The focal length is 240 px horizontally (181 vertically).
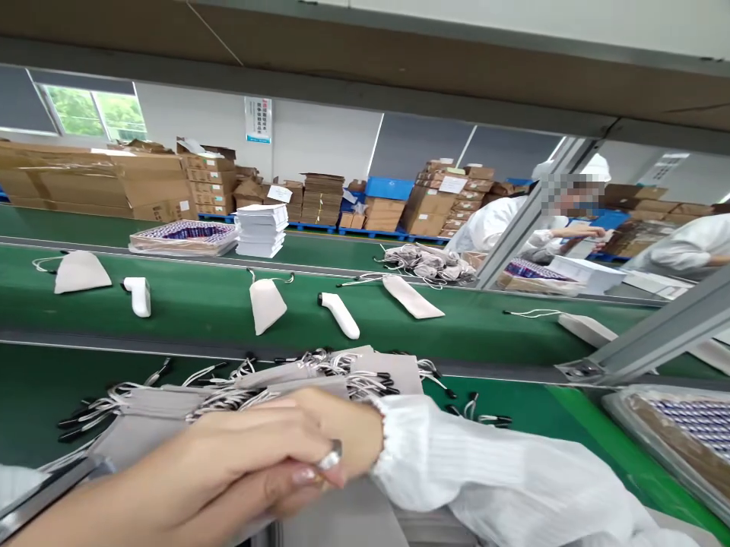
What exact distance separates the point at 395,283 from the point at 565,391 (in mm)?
362

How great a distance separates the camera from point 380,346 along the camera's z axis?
421 mm

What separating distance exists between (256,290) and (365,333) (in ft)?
0.785

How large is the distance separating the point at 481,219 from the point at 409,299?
2.522 ft

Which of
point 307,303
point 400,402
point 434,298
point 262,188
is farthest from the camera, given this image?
point 262,188

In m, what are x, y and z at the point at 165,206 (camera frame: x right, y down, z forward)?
(-0.944, -0.428, 0.988)

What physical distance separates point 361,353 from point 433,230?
3390 millimetres

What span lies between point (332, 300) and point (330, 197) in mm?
2865

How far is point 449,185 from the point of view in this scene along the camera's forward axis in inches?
118.44

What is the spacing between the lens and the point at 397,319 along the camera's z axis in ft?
1.665

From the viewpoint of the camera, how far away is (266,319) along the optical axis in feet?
1.260

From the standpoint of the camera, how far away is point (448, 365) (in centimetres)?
40.9

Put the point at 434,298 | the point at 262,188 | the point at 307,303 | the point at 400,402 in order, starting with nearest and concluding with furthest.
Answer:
the point at 400,402 → the point at 307,303 → the point at 434,298 → the point at 262,188

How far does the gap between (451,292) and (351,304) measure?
32.7cm

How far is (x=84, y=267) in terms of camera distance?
42.5 cm

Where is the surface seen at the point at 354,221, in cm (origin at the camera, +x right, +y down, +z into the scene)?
(-16.9, -97.8, 338.8)

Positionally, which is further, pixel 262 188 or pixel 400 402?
pixel 262 188

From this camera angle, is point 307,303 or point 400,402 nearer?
point 400,402

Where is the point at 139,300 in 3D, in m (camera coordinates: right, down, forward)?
(-0.403, 0.063, 0.363)

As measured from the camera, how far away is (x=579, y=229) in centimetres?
96.3

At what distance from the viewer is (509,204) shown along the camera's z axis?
1.035 meters

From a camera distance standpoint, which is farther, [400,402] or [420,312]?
[420,312]

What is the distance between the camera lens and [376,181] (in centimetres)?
290.6
